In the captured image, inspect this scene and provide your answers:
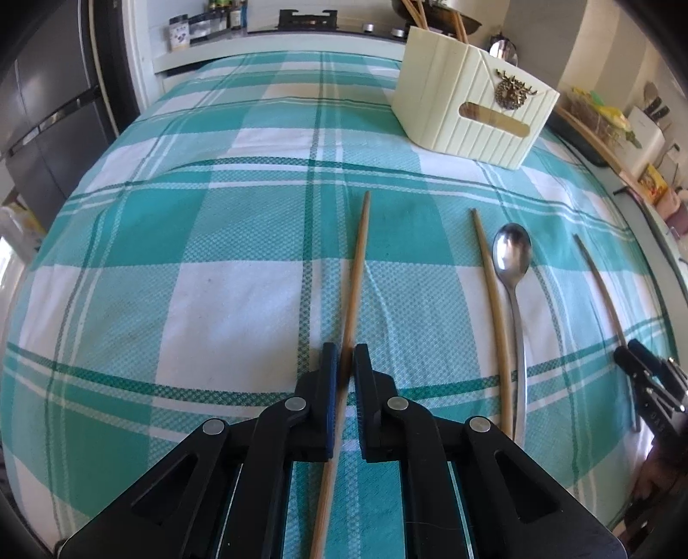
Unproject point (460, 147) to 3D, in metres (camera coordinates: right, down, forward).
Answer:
(0.124, -0.144, 0.231)

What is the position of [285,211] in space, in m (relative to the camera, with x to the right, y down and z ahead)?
(-0.038, -0.049, 0.171)

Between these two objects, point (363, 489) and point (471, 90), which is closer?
point (363, 489)

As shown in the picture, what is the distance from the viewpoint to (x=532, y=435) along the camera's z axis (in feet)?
0.351

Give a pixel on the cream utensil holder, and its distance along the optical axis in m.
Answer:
(473, 112), 0.193 m

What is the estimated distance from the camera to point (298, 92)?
294 mm

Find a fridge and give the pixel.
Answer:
(43,108)

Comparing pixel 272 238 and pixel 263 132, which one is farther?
pixel 263 132

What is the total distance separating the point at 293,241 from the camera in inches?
6.25

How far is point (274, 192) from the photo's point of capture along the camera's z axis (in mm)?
179

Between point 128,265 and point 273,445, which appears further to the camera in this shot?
point 128,265

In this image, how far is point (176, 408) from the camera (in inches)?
3.97

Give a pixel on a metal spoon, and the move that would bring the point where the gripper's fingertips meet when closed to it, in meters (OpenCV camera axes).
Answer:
(512, 262), offset (0.120, -0.050, 0.028)

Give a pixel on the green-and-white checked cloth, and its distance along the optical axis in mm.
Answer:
[194, 258], 144 mm

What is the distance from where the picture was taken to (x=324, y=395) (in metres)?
0.083

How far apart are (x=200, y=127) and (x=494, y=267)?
1.034ft

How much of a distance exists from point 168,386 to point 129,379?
0.090 feet

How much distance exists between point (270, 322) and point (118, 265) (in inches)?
4.77

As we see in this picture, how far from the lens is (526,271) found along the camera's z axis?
169mm

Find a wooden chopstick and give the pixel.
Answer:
(355, 284)

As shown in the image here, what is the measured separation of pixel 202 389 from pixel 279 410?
2.40 inches

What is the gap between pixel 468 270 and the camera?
0.163 m
